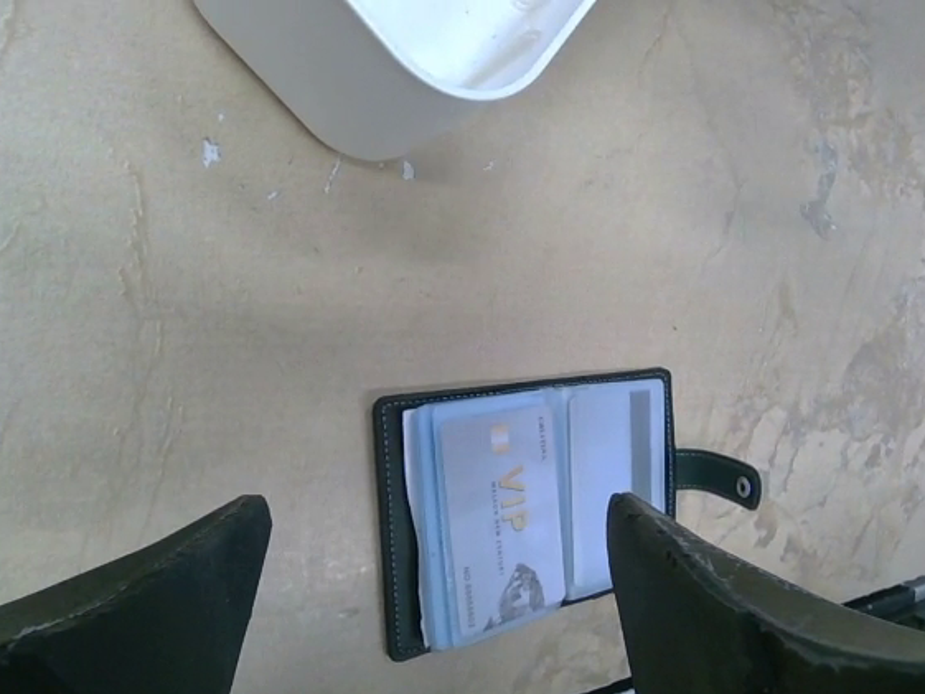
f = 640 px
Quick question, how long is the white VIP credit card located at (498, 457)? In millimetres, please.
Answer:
That's around 84 millimetres.
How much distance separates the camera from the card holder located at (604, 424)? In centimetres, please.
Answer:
It's roughly 28.9 centimetres from the lens.
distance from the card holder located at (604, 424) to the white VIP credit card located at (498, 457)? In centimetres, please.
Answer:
~6.0 centimetres
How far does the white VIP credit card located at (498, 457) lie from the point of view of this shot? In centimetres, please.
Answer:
Roughly 25.6 centimetres.
